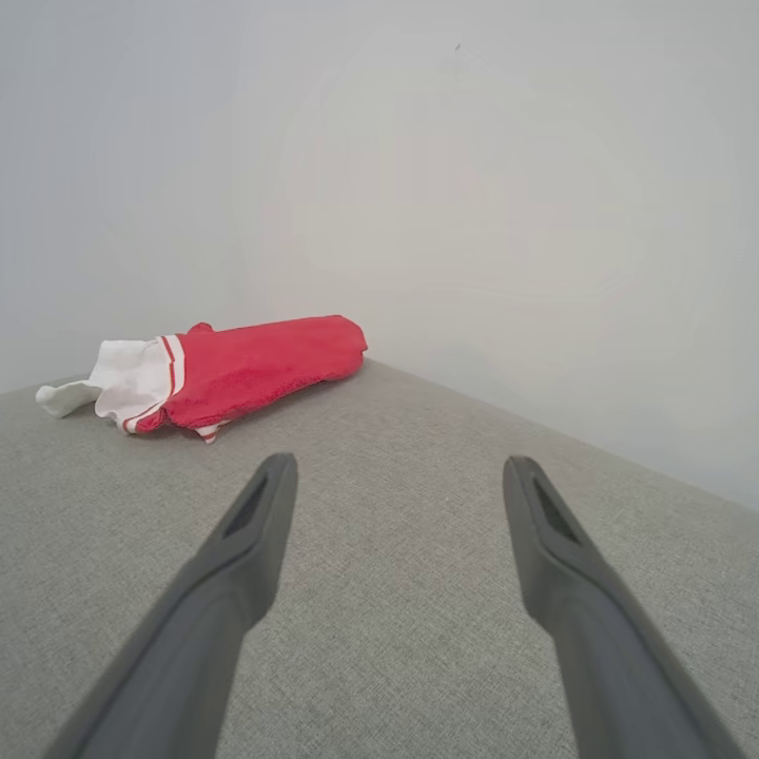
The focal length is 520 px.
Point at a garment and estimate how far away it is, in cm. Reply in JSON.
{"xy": [195, 377], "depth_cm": 40.5}
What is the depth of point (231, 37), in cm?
82.0
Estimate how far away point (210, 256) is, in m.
1.036
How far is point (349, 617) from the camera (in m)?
0.255
